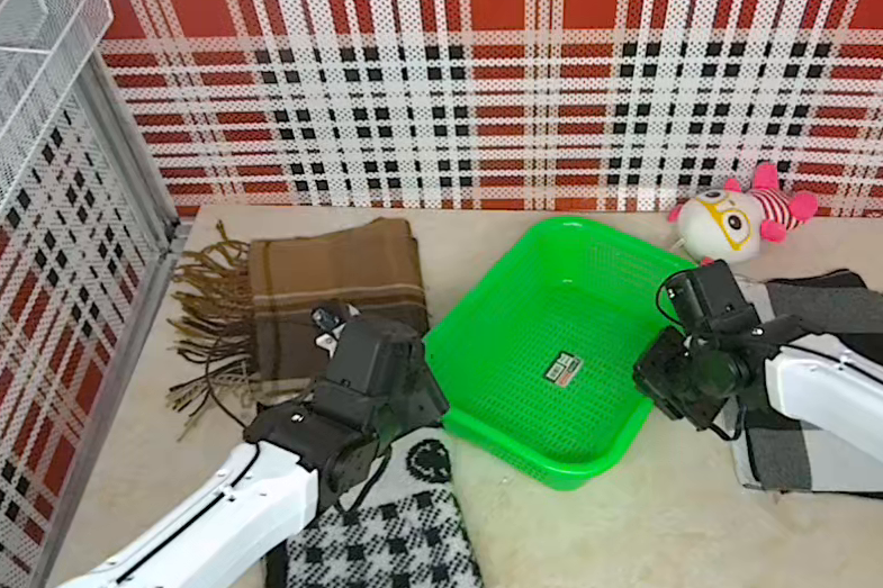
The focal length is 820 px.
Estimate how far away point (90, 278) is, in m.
1.093
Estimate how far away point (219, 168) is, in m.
1.221
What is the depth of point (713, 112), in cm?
116.0
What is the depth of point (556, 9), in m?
1.022
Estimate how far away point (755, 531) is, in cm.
94.1
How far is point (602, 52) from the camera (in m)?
1.074
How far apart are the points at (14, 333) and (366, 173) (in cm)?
51.6
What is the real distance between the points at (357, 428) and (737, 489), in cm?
50.5
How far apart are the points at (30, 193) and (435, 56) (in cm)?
51.3
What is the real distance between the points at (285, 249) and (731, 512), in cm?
70.1
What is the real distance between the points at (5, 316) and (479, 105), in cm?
63.1
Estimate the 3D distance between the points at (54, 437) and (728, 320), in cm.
80.7
